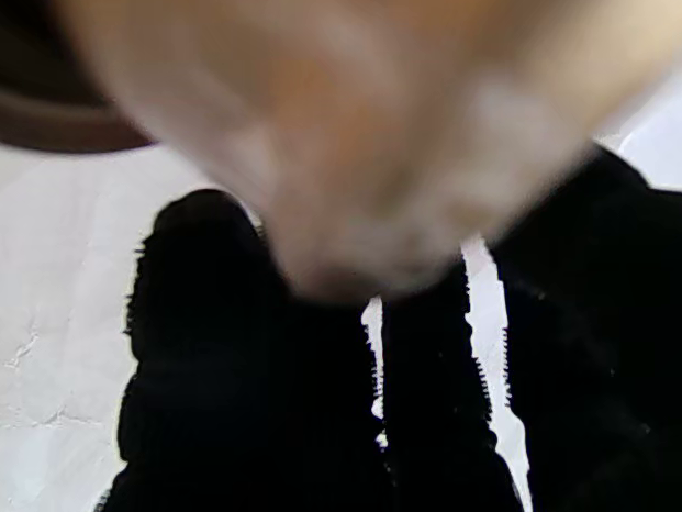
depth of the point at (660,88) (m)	0.27
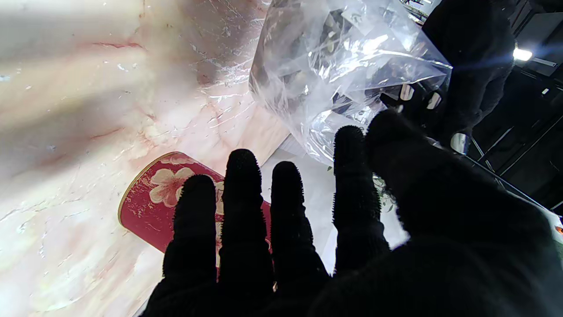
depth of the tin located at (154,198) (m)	0.24
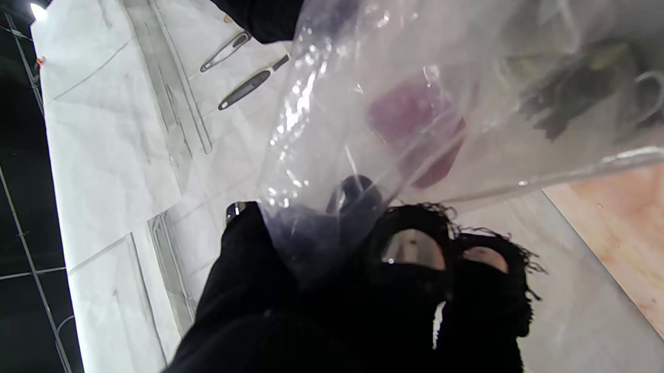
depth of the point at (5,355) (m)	1.31
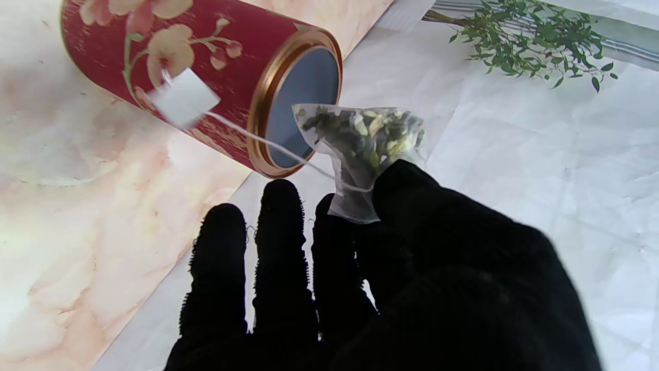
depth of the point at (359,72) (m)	0.59
